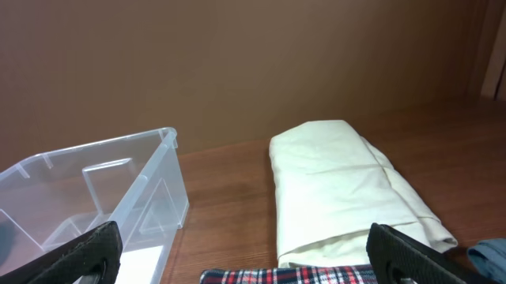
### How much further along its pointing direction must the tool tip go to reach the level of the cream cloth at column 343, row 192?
203 millimetres.

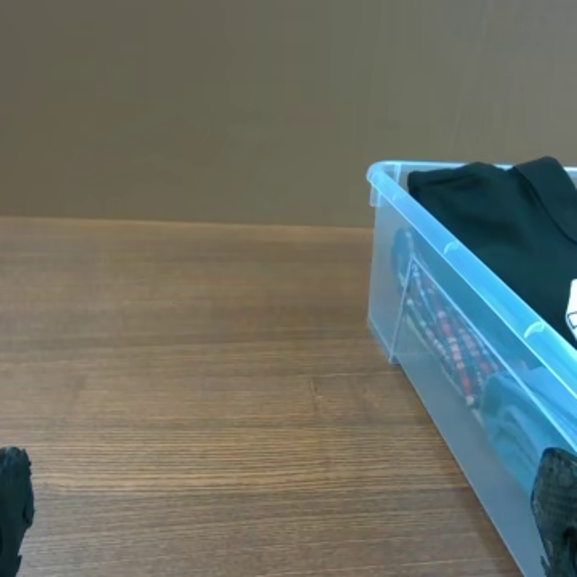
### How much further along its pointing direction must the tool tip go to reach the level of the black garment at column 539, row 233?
289 millimetres.

